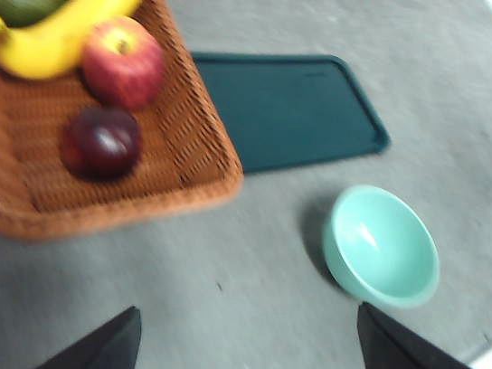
> From this vantage point, how far off is the banana at <50, 41>?
13.6 inches
> Going 10 inches along the direction the fingers point: short of the dark flat tray at <289, 108> still?
Yes
> tool tip to the wicker basket at <9, 193>, distance please
9.6 inches
> What's the tool-frame vertical offset between the gripper's line and the plum at <100, 141>?
Up 0.7 inches
> How deep is the plum at <100, 141> relative to the fingertips, in the gripper's pointing direction?
7.9 inches
> Move the jaws to point at the banana at <50, 41>: how far each way?
Left 6.7 inches, up 3.5 inches
